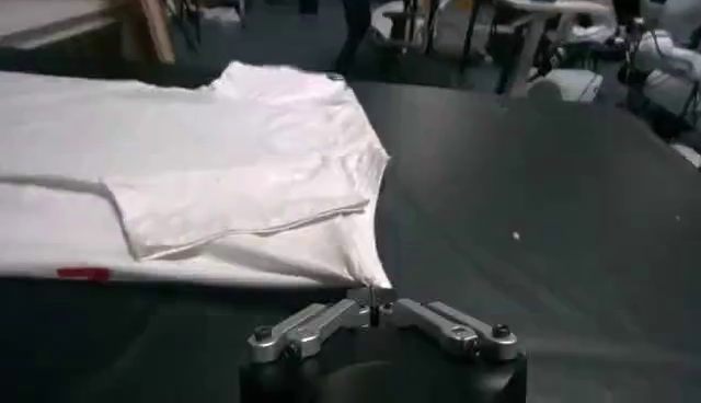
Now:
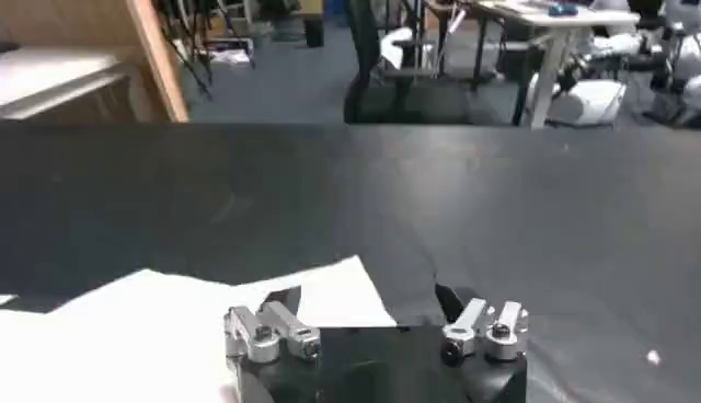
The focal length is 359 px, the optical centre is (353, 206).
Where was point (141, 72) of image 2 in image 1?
[133, 21]
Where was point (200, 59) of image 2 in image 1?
[190, 15]
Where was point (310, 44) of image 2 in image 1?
[302, 10]
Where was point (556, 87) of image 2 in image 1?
[533, 70]
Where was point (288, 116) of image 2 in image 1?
hidden
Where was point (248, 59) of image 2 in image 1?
[238, 19]
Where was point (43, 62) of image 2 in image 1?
out of view
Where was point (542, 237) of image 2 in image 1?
[466, 166]
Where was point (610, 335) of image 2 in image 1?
[494, 225]
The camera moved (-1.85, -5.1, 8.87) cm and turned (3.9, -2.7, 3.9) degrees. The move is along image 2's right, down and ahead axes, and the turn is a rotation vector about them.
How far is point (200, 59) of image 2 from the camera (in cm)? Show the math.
Match in image 1: (190, 15)
Lens distortion: small
Corrected for the turn = (190, 15) rotated by (-3.9, 2.7, -3.9) degrees = (204, 59)
Shift in x = 204 − 200 = 4 px, too small to triangulate
Depth by eye ≈ 408.0 cm
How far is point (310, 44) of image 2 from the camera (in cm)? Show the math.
Match in image 1: (302, 10)
Lens distortion: small
Corrected for the turn = (302, 10) rotated by (-3.9, 2.7, -3.9) degrees = (309, 45)
Shift in x = 309 − 310 = -1 px, too small to triangulate
Depth by eye ≈ 499.8 cm
